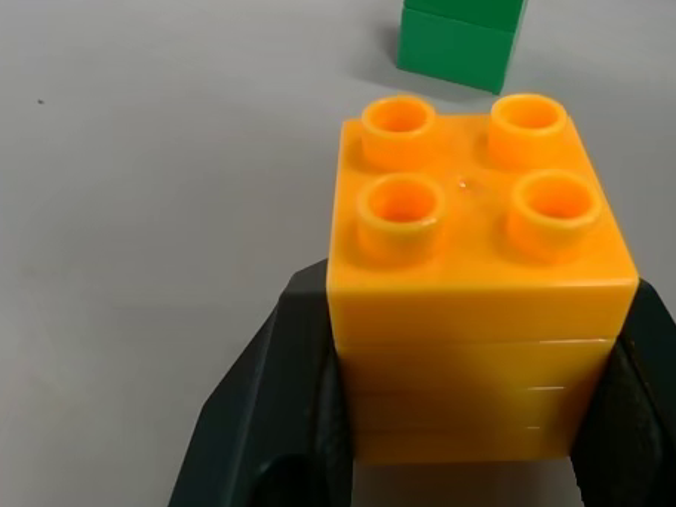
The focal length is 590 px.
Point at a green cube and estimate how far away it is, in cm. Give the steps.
Pixel: (445, 48)
Endpoints: (400, 39), (507, 63)
Size in the image = sqrt((507 - 400)^2 + (63 - 39)^2) = 110 px
Real size: about 3.3 cm
Distance = focal length * real size / size in the image = 590 * 3.3 / 110 = 17.7 cm
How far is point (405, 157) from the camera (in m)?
0.077
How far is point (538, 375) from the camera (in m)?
0.071
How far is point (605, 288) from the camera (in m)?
0.063
